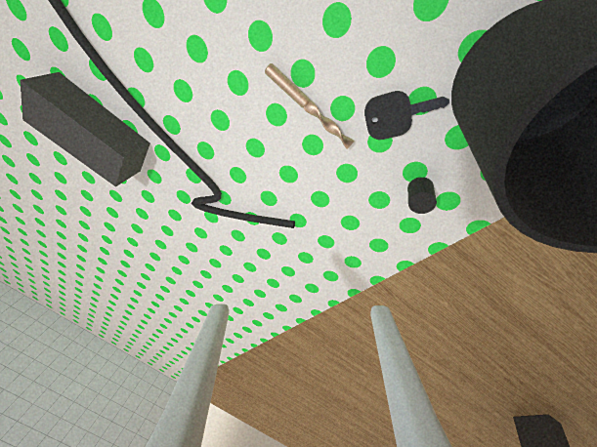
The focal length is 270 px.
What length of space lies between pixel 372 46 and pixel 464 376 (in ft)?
6.927

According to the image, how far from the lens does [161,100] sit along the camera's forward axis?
0.676 feet

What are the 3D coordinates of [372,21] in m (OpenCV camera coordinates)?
(0.039, -0.107, 0.142)

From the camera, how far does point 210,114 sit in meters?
0.202

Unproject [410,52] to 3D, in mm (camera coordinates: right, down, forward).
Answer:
(61, -93, 145)

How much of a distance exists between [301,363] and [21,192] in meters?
2.280

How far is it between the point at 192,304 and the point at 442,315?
55.49 inches

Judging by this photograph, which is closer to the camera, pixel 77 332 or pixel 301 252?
pixel 301 252

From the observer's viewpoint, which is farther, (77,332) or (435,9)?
(77,332)

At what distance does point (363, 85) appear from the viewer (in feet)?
0.530

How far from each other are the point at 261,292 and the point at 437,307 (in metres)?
1.352

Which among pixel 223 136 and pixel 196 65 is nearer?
pixel 196 65

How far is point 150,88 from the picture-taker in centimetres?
20.3

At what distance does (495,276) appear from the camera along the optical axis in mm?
1177

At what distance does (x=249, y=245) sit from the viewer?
0.282 meters

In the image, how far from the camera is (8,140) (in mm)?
289

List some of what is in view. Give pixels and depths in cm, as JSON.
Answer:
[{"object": "mug", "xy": [559, 136], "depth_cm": 14.0}, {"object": "cap", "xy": [421, 195], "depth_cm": 17.3}, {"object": "block", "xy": [82, 127], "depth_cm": 20.5}, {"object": "key", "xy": [396, 113], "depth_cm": 16.3}]

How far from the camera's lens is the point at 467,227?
200mm
